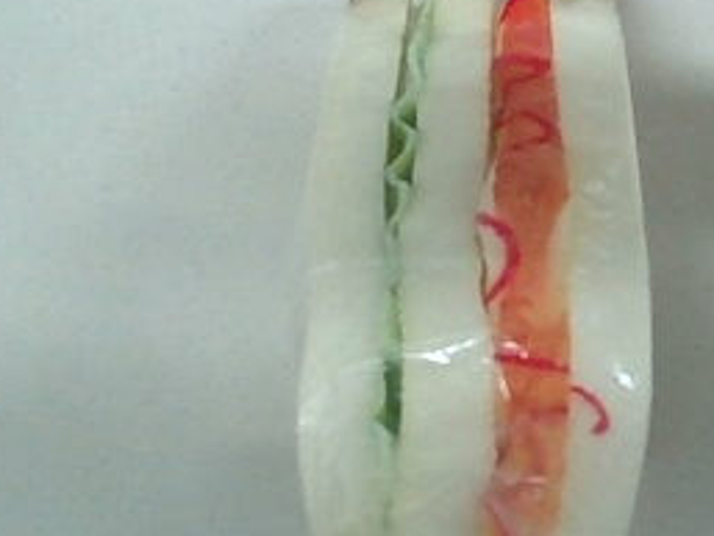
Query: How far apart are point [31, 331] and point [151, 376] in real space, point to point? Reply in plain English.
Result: Straight line: 2.8cm.
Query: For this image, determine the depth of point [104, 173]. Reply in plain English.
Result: The depth is 24.2cm.
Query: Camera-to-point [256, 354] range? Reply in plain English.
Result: About 24.8cm from the camera.
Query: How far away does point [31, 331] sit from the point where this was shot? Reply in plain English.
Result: Its depth is about 25.7cm.
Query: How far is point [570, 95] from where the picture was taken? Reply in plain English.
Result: Roughly 15.8cm.
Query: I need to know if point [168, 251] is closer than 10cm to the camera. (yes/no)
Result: no
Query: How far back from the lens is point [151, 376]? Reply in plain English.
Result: Around 25.5cm.
